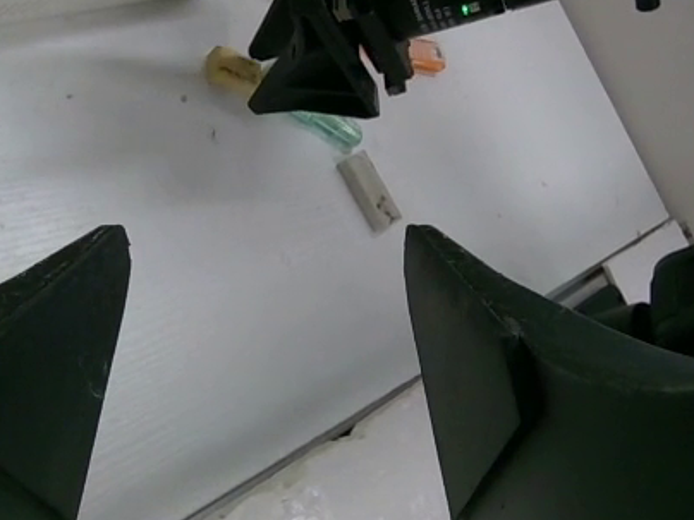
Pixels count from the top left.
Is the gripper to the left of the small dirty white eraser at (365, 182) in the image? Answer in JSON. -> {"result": true}
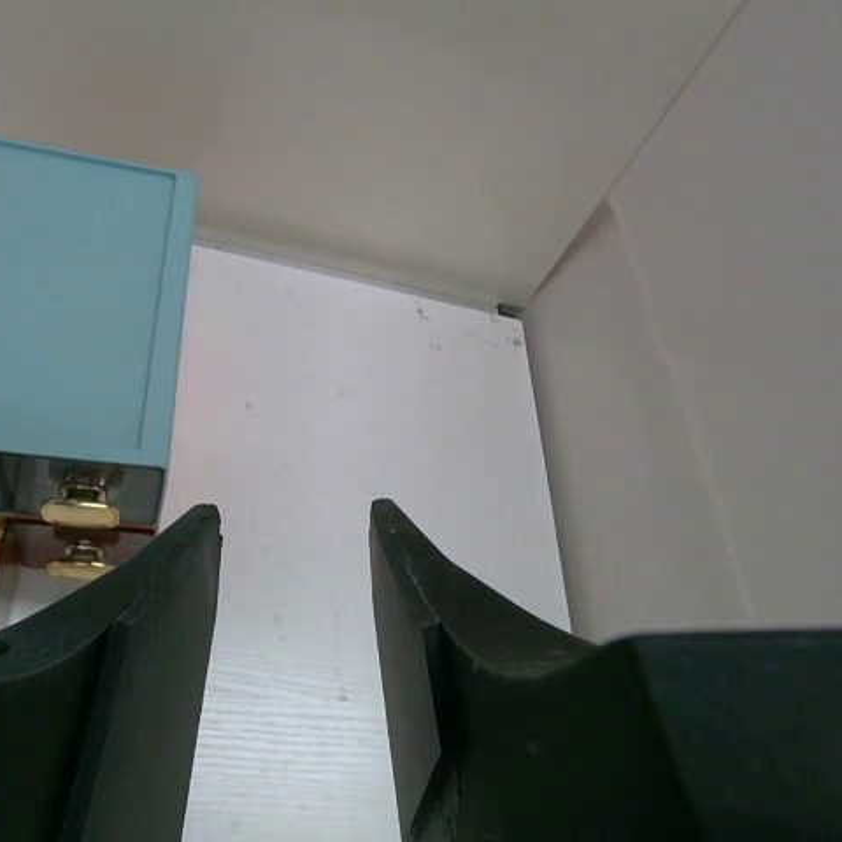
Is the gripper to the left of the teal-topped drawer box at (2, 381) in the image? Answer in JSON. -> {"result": false}
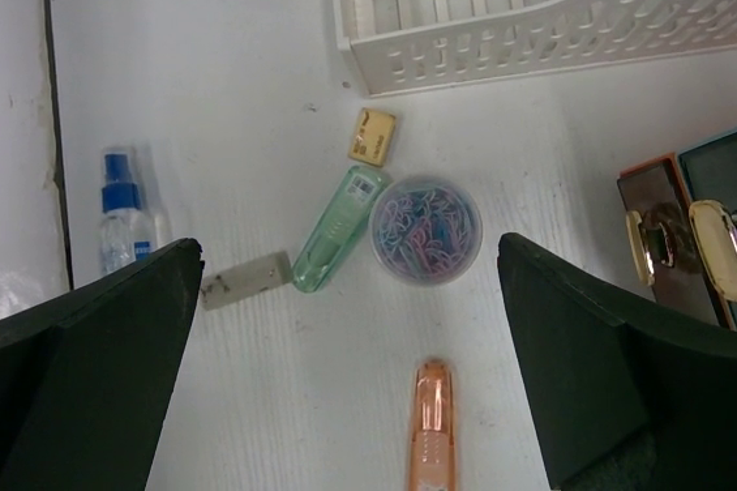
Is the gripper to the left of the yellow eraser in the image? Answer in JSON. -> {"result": true}
